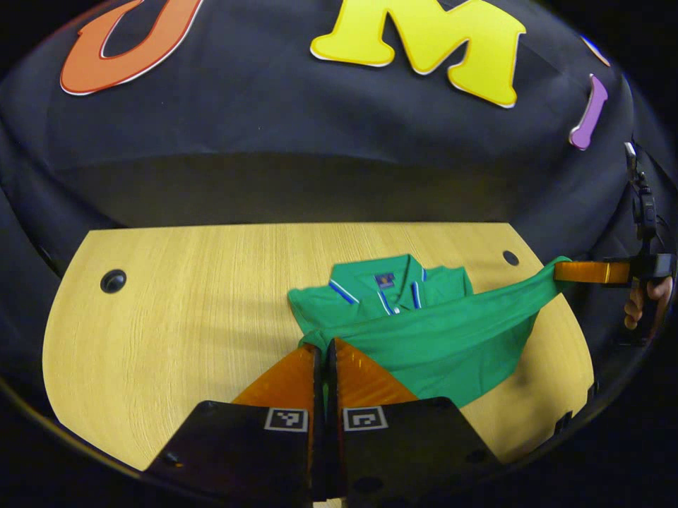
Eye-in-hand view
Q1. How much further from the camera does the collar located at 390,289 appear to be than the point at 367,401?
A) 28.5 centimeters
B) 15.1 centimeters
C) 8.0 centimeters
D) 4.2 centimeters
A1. A

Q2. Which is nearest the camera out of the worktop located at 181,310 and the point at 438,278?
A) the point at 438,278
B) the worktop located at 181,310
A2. B

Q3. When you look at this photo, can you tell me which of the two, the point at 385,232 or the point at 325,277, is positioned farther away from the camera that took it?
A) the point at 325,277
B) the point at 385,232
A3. B

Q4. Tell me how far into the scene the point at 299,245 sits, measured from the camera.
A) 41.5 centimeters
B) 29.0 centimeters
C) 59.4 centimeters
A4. A

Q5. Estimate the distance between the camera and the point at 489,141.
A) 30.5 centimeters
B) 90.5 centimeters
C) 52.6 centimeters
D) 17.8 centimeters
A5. A

